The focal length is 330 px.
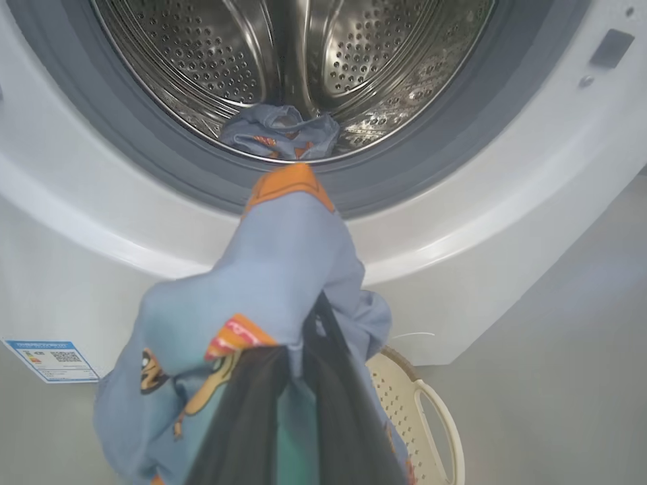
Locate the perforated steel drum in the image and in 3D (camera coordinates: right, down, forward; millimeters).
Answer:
[346,46], at (35, -288, 473)

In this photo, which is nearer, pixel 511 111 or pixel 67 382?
pixel 511 111

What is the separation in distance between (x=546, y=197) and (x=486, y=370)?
34.5cm

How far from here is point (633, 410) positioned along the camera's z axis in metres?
0.51

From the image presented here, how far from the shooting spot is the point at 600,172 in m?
0.27

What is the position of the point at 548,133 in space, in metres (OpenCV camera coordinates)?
(0.171, -0.083, 0.250)

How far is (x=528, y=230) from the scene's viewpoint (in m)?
0.31

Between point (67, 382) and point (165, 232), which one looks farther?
point (67, 382)

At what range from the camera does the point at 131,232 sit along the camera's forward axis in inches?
9.65

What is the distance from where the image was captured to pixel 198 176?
0.23 meters

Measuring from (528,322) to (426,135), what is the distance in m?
0.50

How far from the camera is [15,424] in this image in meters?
0.35

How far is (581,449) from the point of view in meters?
0.45

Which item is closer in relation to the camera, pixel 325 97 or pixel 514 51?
pixel 514 51

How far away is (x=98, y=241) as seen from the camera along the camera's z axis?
0.767 feet

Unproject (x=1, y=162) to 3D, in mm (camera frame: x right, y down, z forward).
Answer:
(-198, -50, 182)

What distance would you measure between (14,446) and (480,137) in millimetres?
569

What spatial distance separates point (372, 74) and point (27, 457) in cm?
66.3
